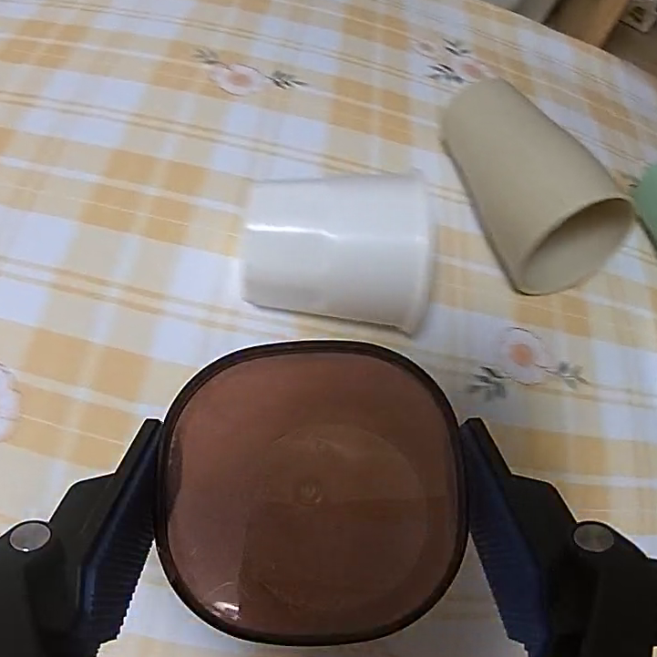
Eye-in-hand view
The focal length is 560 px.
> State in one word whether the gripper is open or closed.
Open
> Straight-line distance, the white cup at pixel (338,251) to the beige cup at pixel (538,192)? No need to be exact.
10 cm
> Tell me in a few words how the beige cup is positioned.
Lying on its side
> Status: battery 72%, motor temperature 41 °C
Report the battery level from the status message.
72%
> For a 3 cm opening, is the white cup at pixel (338,251) narrow enough? Write 1 for yes and 0 for no.
0
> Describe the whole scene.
A brown translucent container sits between the two dark fingers of a gripper. Beyond it, a white cup and a beige cup lie on their sides, and part of a green object shows at the right edge. They are on a table covered with a yellow and white checked cloth with a floral pattern.
